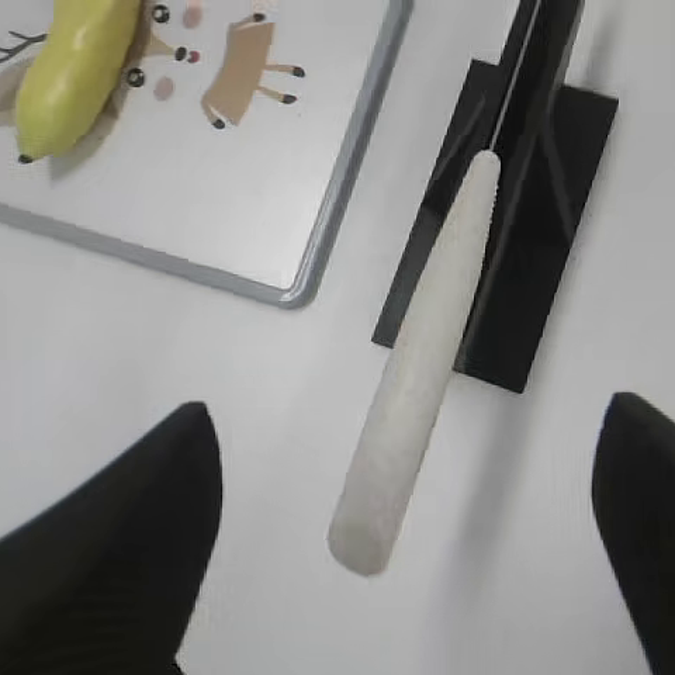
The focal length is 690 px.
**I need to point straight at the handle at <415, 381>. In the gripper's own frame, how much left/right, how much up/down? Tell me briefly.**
It's 0.1 inches right and 1.0 inches down.

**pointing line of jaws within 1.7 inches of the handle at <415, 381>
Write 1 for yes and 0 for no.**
1

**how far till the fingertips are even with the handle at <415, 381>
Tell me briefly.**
Something like 2.8 inches.

